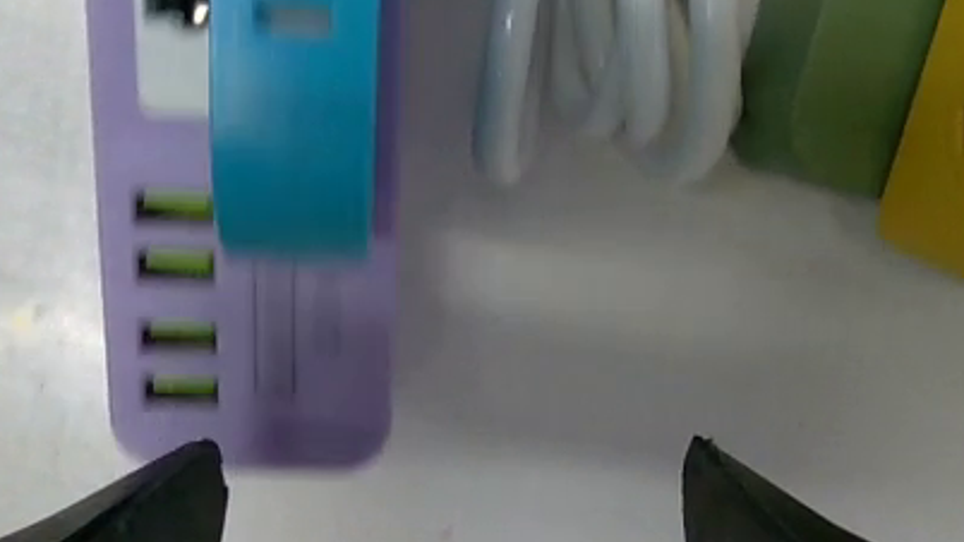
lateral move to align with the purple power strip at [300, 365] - left 2.5cm
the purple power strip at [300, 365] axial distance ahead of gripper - 1.8cm
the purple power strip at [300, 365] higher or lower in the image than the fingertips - higher
